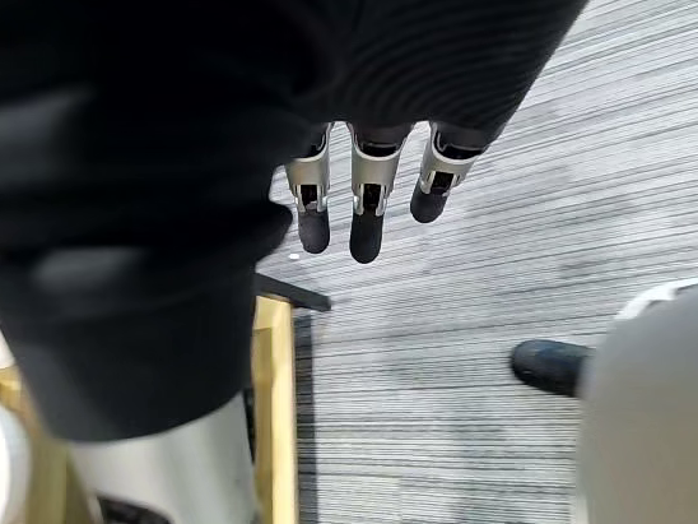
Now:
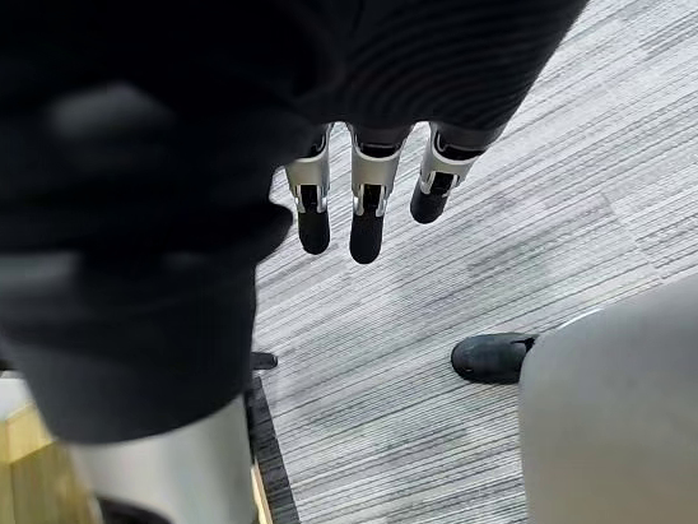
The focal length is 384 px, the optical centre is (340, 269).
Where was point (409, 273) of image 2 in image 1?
[491, 257]
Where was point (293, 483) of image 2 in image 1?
[319, 422]
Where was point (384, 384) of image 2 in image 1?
[432, 358]
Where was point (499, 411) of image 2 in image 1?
[546, 420]
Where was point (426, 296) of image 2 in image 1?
[502, 285]
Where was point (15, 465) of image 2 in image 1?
hidden
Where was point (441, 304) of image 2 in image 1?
[516, 298]
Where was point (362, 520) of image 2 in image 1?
[374, 475]
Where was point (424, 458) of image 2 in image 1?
[454, 439]
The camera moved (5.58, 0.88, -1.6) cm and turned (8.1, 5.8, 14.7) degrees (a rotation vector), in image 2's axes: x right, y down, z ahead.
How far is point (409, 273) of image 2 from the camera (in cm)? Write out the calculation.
In image 1: (491, 257)
Lens distortion: small
With the camera's turn undone = (491, 257) rotated by (-8.1, -5.8, -14.7) degrees = (447, 278)
Shift in x = 447 - 409 = 38 px
Pixels from centre = 447 - 340 = 107 px
Depth = (focal length · move right - pixels from centre · move ahead) / shift = (384 · 5.58 - 107 · (-1.6)) / 38 = (2142.72 - (-171.2)) / 38 = 2313.92 / 38 = 60.9 cm
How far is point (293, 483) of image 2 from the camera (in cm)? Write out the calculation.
In image 1: (319, 422)
Lens distortion: small
With the camera's turn undone = (319, 422) rotated by (-8.1, -5.8, -14.7) degrees = (327, 495)
Shift in x = 327 - 293 = 34 px
Pixels from centre = 327 - 340 = -13 px
Depth = (focal length · move right - pixels from centre · move ahead) / shift = (384 · 5.58 - (-13) · (-1.6)) / 34 = (2142.72 - 20.8) / 34 = 2121.92 / 34 = 62.4 cm
